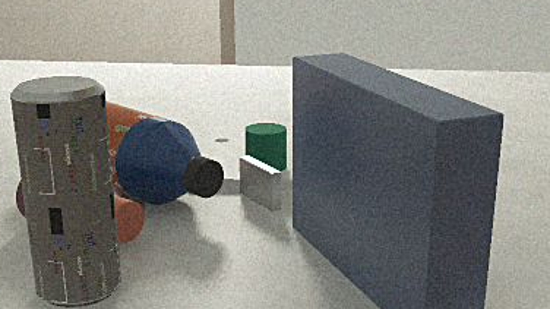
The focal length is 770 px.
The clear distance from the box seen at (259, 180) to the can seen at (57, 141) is 15.3 cm.
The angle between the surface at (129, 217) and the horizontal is 90 degrees.
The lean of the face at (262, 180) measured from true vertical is 0 degrees.
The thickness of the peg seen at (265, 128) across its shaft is 3.7 cm.
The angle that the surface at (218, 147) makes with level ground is 2 degrees.
